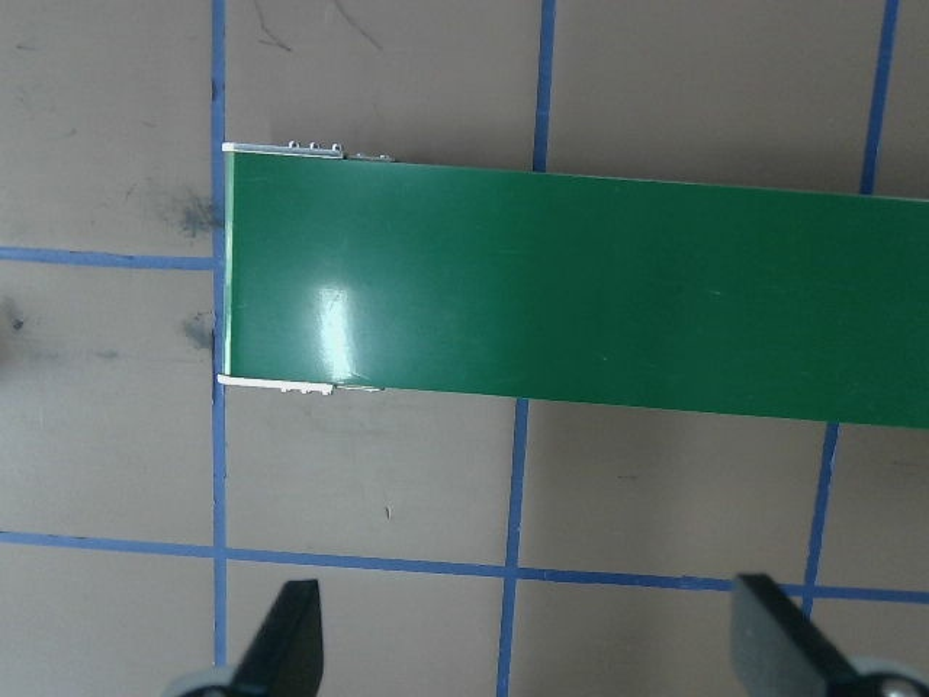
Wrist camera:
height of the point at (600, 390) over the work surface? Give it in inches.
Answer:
Roughly 2.9 inches.
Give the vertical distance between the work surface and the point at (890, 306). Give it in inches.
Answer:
Roughly 2.8 inches.
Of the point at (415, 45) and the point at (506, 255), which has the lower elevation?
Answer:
The point at (415, 45).
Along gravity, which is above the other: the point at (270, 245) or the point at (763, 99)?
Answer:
The point at (270, 245).
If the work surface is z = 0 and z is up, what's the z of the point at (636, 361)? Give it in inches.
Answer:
Roughly 2.9 inches.
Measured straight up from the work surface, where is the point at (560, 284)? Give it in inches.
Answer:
Roughly 2.9 inches.
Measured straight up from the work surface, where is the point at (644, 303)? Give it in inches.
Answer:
Roughly 2.9 inches.
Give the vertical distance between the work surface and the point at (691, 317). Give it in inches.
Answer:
Roughly 2.9 inches.
